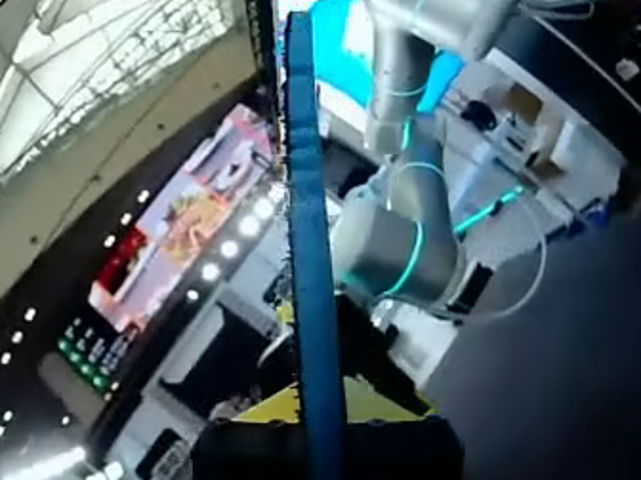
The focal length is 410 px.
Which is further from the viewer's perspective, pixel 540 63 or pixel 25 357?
pixel 25 357

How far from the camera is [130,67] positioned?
189.08 inches

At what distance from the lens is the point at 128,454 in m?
5.509

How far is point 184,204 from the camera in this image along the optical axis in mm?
6260

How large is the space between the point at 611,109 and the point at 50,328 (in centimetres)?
738.9

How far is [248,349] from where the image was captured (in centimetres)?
609.9

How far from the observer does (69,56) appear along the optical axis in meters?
4.054

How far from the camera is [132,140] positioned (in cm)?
534.1

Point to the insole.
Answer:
[310,311]

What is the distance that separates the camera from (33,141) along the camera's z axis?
171.26 inches

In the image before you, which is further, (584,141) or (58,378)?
(58,378)

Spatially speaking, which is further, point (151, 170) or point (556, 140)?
point (151, 170)

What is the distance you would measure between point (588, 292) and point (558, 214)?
1874mm

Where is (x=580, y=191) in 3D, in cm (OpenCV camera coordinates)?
(140.1, -25.2, 184.1)

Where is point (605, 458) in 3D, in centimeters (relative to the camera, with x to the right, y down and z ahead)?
(30.7, 24.3, 31.0)

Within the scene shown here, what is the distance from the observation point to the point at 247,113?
21.483ft

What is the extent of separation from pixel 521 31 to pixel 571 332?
1698 mm

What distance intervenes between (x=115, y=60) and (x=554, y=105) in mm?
5191
